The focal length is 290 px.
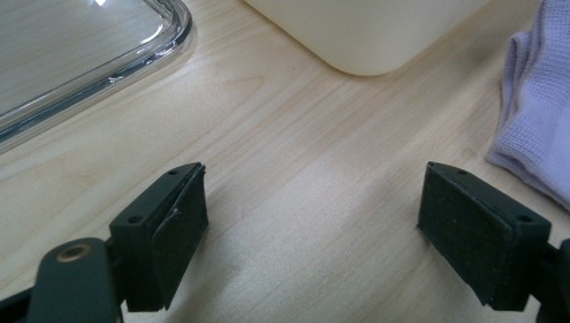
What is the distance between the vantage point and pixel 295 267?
97mm

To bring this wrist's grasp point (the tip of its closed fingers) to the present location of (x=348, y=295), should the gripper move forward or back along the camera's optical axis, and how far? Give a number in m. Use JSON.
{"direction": "back", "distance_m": 0.020}

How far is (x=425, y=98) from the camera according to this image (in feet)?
0.434

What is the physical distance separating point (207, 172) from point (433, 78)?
0.370ft

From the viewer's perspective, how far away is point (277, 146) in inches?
4.71

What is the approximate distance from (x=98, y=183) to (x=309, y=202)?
0.081m

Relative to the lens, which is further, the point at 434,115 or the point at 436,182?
the point at 434,115

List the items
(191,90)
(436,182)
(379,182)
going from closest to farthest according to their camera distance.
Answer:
(436,182)
(379,182)
(191,90)

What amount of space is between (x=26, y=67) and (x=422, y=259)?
19.1cm

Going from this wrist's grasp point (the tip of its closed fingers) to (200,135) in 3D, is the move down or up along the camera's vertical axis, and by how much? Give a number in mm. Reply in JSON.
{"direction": "up", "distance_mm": 18}

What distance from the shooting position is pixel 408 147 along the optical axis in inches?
4.73

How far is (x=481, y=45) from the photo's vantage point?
15.0cm

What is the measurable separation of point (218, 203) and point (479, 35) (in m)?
0.159

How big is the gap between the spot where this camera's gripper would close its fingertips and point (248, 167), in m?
0.025

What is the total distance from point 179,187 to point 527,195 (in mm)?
124

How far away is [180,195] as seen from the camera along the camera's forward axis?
0.075 metres

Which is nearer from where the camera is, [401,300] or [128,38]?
[401,300]

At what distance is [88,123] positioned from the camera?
0.405ft

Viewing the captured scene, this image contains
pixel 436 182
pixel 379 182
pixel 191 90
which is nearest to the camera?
pixel 436 182

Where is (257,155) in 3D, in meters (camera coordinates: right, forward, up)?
(-0.011, 0.117, 0.003)

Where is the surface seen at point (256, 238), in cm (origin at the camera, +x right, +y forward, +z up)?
(-1.0, 10.2, -2.7)

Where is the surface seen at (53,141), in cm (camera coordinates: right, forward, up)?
(-9.5, 11.9, 0.8)

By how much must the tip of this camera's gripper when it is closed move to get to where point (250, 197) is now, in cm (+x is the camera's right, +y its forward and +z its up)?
(-2.2, -0.5, -0.6)

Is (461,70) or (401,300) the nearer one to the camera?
(401,300)

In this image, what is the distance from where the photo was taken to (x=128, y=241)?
6.1cm

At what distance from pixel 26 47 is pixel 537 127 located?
0.229 meters

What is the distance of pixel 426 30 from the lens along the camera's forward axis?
0.125 metres
